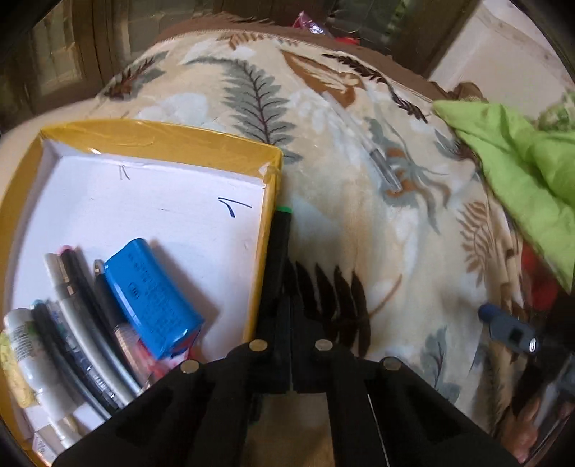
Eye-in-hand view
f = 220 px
Which is the closer of the two, the yellow box at (162, 138) or the blue block at (155, 298)?
Answer:
The blue block
Which is the closer of the two, the spot at (383, 125) or the spot at (107, 207)?
Answer:
The spot at (107, 207)
Which is the closer of the two, the spot at (247, 362) or the spot at (229, 186)?
Answer:
The spot at (247, 362)
Which is the closer of the two, the spot at (457, 294) or the spot at (224, 292)?
Answer:
The spot at (224, 292)
Is the spot at (146, 170) less than 10 inches away from where the picture was taken? Write 1 for yes and 0 for no.
Answer:
1
What distance separates the spot at (146, 170) from the yellow box at (162, 138) in inches?
Answer:
Approx. 1.3 inches
